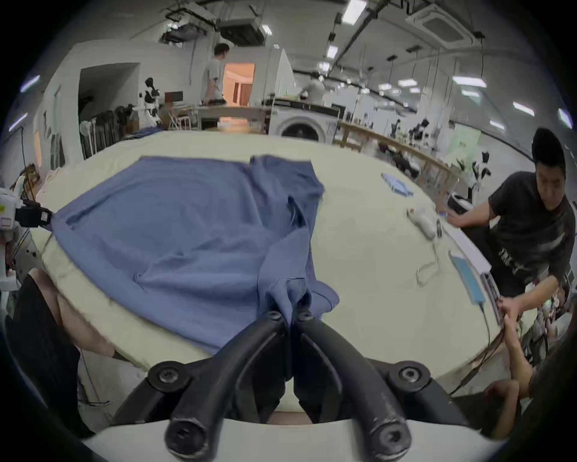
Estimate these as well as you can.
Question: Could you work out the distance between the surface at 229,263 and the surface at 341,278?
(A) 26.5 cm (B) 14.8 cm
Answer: (B) 14.8 cm

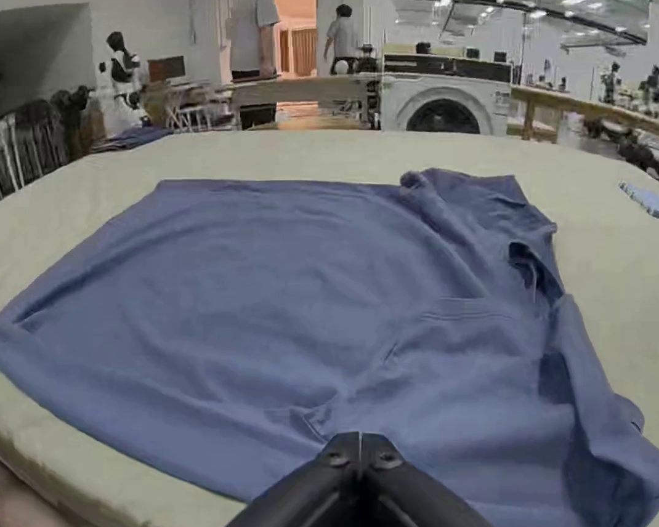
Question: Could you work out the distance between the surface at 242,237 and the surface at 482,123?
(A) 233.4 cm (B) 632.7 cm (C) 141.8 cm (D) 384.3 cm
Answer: (C) 141.8 cm

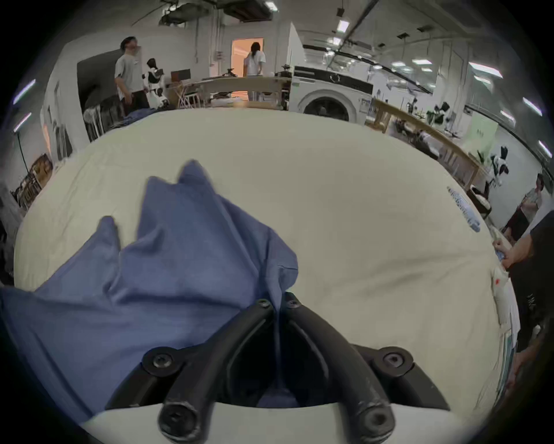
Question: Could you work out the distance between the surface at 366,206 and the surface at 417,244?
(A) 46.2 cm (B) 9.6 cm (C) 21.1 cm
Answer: (B) 9.6 cm

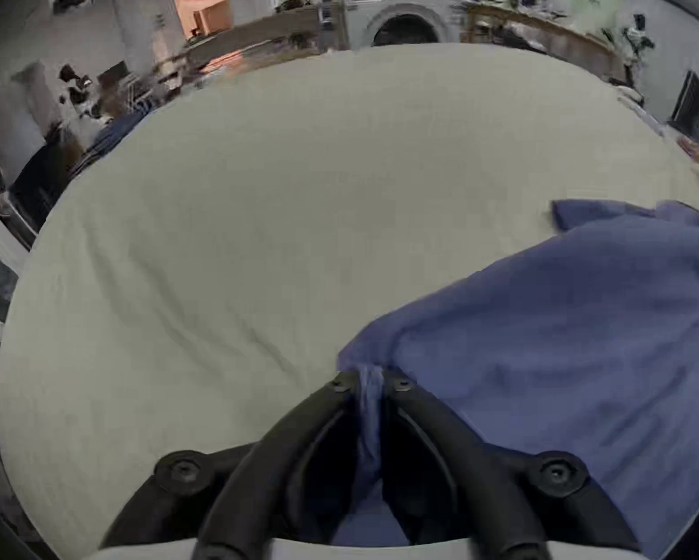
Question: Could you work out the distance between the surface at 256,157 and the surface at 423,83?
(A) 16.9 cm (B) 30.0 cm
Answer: (B) 30.0 cm

